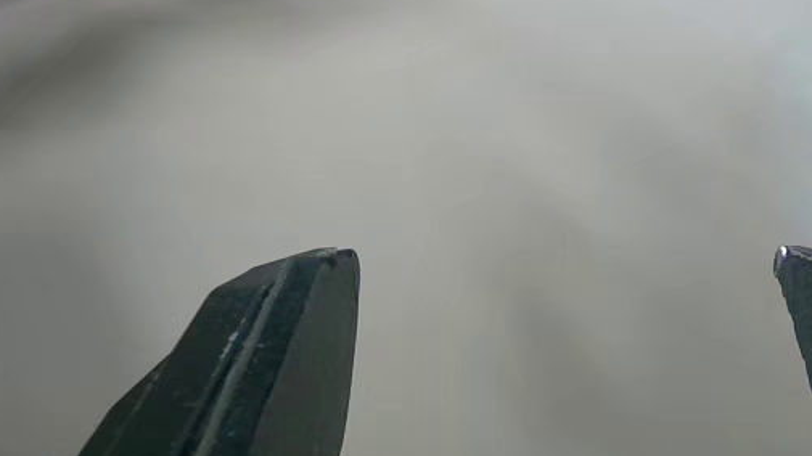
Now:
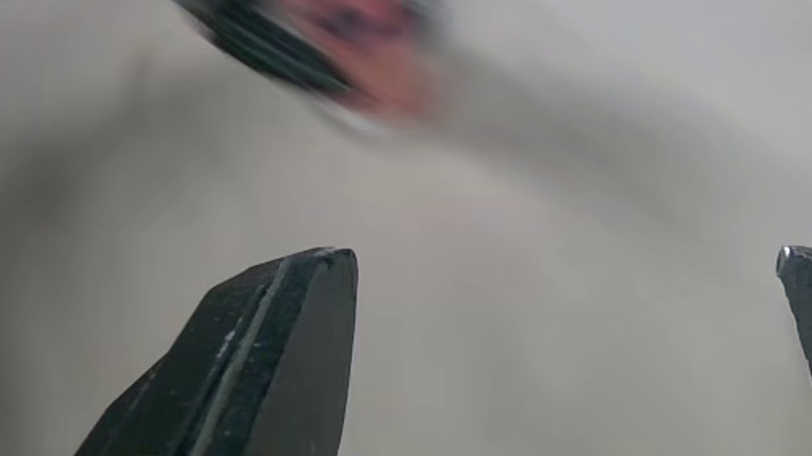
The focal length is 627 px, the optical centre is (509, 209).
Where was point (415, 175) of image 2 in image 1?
[423, 0]
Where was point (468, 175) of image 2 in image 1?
out of view
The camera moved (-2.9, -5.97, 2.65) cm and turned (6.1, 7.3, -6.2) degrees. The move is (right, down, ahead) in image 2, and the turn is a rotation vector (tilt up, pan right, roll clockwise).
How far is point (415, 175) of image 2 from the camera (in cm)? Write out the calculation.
Same point in image 1: (423, 0)
Lens distortion: small
Without the rotation = (423, 0) rotated by (-6.1, -7.3, 6.2) degrees = (363, 56)
Parallax in y = 56 - 175 = -119 px
Pixels from centre = 56 - 209 = -153 px
Depth = (focal length * move down - pixels from centre * move ahead) / parallax = (627 * (-5.97) - (-153) * 2.65) / (-119) = (-3743.19 - (-405.45)) / (-119) = -3337.74 / (-119) = 28.0 cm
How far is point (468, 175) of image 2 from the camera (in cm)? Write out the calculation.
Same point in image 1: out of view, so can't triangulate
Estimated depth: about 27.6 cm
